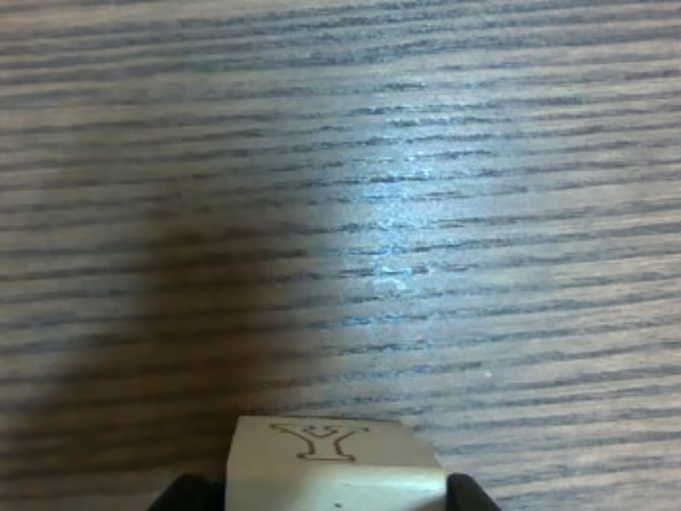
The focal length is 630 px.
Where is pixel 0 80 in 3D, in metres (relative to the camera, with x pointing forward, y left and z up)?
(0.111, 0.061, 0.031)

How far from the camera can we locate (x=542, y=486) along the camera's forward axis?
11.9 cm

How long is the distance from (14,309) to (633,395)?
0.116m

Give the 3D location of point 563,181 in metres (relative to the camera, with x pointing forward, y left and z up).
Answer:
(0.121, -0.041, 0.014)

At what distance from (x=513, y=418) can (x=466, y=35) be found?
0.072m

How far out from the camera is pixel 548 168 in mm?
120

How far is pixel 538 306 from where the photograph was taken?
12.0 cm

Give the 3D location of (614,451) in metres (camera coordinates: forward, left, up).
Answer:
(0.121, -0.052, -0.037)

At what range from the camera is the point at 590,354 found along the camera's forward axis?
12.1 centimetres

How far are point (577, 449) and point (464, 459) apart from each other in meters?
0.022

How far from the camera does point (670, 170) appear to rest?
123mm

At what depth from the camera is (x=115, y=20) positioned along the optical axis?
11.3 centimetres

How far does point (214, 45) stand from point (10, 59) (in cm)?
3.6

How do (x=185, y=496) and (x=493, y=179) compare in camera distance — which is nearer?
(x=185, y=496)

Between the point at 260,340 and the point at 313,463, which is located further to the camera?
the point at 260,340

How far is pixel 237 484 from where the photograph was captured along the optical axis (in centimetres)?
8.2

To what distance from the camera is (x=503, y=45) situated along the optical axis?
120mm

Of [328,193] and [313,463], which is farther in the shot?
[328,193]

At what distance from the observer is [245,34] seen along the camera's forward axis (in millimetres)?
115

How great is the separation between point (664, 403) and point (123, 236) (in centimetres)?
10.6

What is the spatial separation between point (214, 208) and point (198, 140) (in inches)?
0.49
